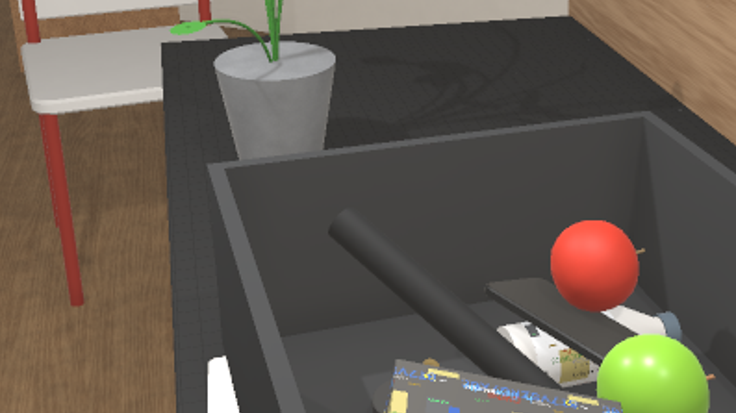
camera-to-hammer at (510, 363) distance (m): 0.66
the hammer at (510, 363) distance from the spot at pixel (310, 121) (m): 0.62
closest to lens, the spot at pixel (340, 254) or the spot at pixel (375, 256): spot at pixel (375, 256)
